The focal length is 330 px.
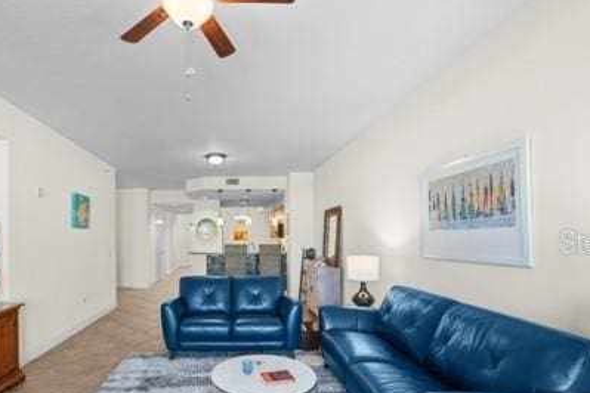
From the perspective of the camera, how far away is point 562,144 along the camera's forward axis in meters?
2.21

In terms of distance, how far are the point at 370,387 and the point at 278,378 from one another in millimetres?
565

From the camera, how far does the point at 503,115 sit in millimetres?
2611

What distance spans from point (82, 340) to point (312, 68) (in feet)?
13.6

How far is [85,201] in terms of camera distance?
176 inches

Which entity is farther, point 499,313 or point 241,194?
point 241,194

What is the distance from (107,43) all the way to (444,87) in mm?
2645

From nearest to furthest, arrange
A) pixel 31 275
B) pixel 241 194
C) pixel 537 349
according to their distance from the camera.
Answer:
pixel 537 349
pixel 31 275
pixel 241 194

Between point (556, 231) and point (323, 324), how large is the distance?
6.01ft

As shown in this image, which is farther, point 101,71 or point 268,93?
point 268,93

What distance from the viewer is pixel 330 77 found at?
315 centimetres

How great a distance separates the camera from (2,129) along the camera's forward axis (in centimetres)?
282

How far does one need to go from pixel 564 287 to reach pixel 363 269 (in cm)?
199

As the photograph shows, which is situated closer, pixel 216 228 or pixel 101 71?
pixel 101 71

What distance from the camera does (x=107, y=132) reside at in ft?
13.0

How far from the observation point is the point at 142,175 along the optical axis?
6.54 metres

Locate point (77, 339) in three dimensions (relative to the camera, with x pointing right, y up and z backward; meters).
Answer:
(-2.89, -1.89, -3.73)

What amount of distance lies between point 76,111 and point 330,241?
429 centimetres

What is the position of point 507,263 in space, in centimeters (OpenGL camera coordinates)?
(130, -47, -244)

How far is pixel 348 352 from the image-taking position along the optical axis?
2.59 meters

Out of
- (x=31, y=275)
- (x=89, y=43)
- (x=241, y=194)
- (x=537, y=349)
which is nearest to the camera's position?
(x=537, y=349)

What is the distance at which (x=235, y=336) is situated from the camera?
10.9ft

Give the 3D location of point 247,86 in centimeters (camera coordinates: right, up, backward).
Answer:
(-48, 96, -313)
